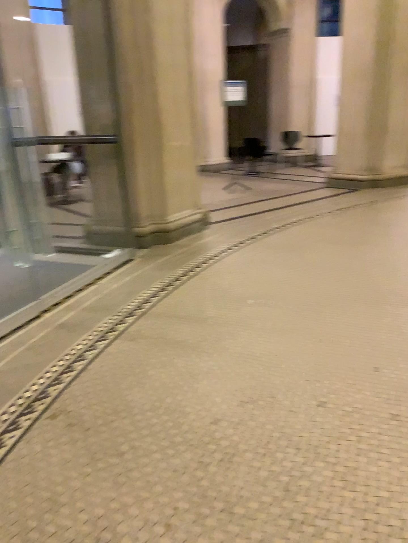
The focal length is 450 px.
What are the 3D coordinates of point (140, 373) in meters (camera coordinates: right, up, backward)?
(-0.34, -0.58, -2.44)

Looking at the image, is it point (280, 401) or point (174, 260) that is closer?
point (280, 401)

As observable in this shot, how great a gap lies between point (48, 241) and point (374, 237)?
11.3 feet

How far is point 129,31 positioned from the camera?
4332 mm

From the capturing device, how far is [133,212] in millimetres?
4801

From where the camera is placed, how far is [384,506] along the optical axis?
1579 mm

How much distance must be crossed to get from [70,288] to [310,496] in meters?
2.51

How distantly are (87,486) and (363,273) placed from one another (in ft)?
9.24

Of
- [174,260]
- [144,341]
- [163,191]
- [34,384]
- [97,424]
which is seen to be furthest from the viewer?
[163,191]

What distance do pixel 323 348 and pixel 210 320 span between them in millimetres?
772

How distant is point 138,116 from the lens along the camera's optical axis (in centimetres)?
460

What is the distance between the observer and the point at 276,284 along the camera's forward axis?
3590 millimetres

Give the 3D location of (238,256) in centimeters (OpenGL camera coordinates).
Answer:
(33, 8, -428)

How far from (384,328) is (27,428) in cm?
211

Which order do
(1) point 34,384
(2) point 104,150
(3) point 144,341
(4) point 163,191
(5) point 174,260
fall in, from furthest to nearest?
(4) point 163,191
(2) point 104,150
(5) point 174,260
(3) point 144,341
(1) point 34,384

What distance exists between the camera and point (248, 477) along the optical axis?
67.9 inches

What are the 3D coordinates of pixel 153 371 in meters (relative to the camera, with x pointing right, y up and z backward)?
(-0.27, -0.58, -2.45)

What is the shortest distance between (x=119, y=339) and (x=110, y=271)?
1310 mm

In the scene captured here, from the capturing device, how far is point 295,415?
6.74 feet

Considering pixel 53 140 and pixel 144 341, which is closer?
pixel 144 341

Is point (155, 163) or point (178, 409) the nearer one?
point (178, 409)

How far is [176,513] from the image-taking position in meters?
1.58

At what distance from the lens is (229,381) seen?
7.66ft
